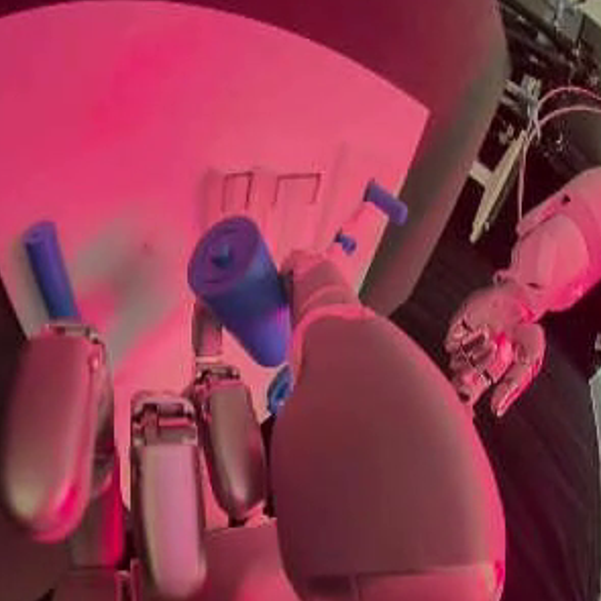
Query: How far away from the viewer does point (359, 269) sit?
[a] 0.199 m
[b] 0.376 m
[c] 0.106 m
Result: [b]
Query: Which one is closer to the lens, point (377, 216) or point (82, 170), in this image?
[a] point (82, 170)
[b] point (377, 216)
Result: [a]
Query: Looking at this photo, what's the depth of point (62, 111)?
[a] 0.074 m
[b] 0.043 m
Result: [a]
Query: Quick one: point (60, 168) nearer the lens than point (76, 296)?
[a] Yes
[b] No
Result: [a]
